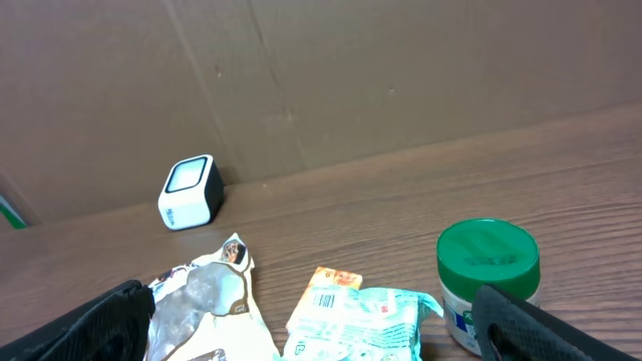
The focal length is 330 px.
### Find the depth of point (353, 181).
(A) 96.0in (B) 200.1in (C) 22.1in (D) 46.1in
C

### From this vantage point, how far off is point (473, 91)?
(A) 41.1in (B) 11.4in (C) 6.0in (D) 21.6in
D

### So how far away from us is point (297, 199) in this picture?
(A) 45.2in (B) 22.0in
B

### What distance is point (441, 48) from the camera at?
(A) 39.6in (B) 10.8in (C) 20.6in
C

